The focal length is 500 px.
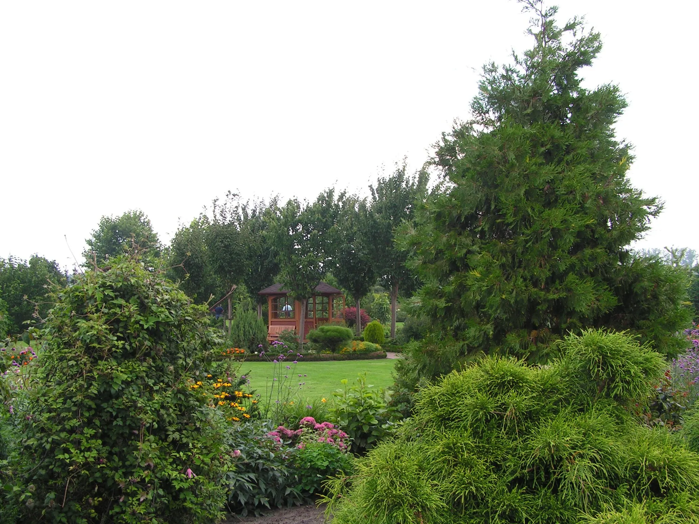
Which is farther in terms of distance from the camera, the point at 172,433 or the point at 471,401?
the point at 172,433

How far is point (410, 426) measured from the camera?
2566 mm

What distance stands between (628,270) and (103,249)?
44.2m

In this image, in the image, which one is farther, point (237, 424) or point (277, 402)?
point (277, 402)

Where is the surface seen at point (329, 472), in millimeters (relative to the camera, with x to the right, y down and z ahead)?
(-173, 1857, 4426)

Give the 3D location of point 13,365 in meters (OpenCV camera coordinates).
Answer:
(-2.76, 0.85, 4.13)

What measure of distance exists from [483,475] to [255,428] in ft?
10.1

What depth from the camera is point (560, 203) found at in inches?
166

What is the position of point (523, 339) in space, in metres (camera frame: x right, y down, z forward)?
(1.40, 0.63, 4.07)

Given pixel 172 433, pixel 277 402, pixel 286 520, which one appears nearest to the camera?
pixel 172 433

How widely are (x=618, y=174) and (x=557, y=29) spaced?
1589 millimetres

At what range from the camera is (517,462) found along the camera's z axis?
2.16 metres

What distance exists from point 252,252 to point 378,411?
23.4 meters

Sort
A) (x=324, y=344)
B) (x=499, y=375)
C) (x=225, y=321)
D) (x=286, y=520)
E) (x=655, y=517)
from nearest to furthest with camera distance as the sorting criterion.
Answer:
1. (x=655, y=517)
2. (x=499, y=375)
3. (x=286, y=520)
4. (x=324, y=344)
5. (x=225, y=321)

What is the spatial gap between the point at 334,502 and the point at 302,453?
1.63 meters

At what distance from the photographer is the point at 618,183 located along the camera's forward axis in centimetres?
436

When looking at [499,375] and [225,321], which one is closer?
[499,375]

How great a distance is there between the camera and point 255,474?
4160 millimetres

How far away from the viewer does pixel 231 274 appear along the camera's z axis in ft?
87.7

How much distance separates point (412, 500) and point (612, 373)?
1.11 meters

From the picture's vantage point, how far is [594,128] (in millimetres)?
4629

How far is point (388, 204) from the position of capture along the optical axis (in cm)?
2531

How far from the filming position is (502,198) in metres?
4.26
